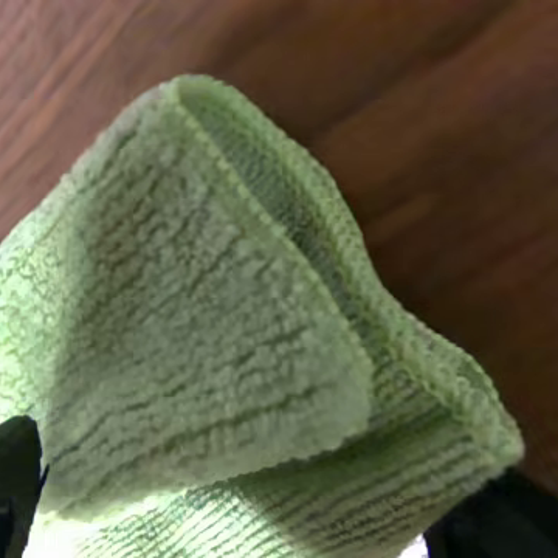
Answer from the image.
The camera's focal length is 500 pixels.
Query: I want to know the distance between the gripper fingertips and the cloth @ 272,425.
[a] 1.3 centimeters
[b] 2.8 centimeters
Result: [a]
